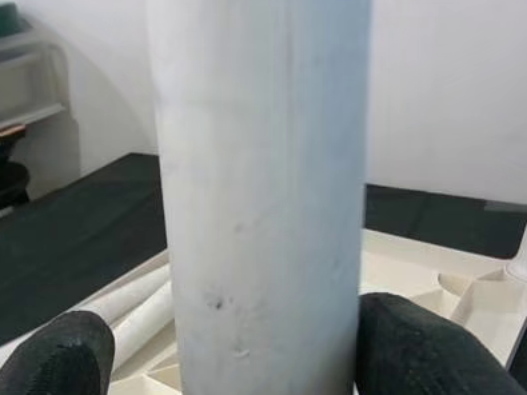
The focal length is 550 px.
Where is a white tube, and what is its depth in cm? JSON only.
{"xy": [260, 23], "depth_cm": 6.8}
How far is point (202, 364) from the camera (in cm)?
8.8
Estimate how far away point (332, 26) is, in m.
0.070
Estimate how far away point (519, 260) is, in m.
0.489
